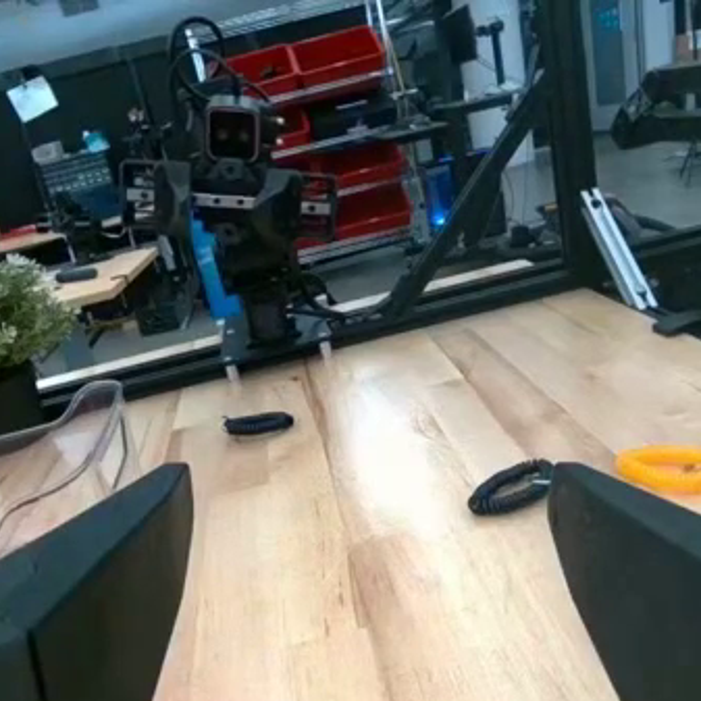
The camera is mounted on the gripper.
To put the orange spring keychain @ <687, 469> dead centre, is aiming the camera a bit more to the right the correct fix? yes
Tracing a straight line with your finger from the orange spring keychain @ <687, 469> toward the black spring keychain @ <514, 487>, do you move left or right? left
